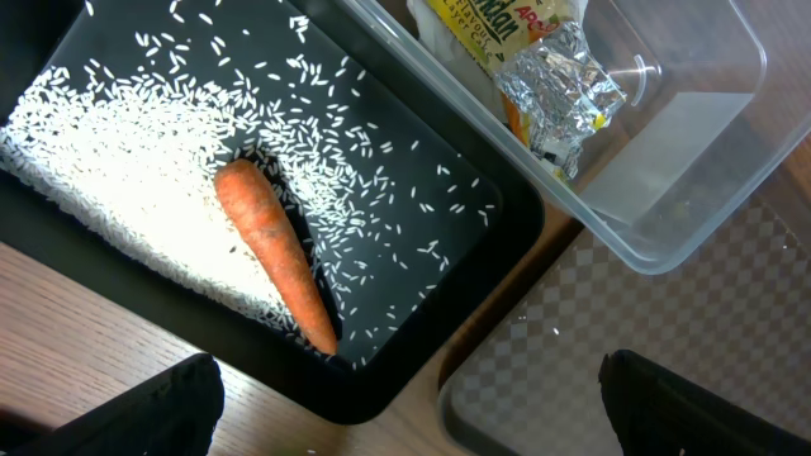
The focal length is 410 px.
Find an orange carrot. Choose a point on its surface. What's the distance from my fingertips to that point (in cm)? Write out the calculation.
Where the fingertips would meet: pixel (404, 374), depth ≈ 9.5 cm
Orange carrot: pixel (246, 196), depth ≈ 21.8 cm
Ahead = object depth - fingertip depth = 21.8 - 9.5 = 12.3 cm
Right of the fingertips ≈ -8.5 cm
Down from the fingertips ≈ -5.1 cm
Total distance = sqrt(ahead^2 + right^2 + down^2) = sqrt(12.3^2 + (-8.5)^2 + (-5.1)^2) = 15.8 cm
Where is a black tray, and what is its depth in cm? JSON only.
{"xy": [347, 394], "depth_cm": 28.3}
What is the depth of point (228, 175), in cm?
21.7
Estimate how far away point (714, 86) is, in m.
0.226
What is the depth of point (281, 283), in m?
0.242
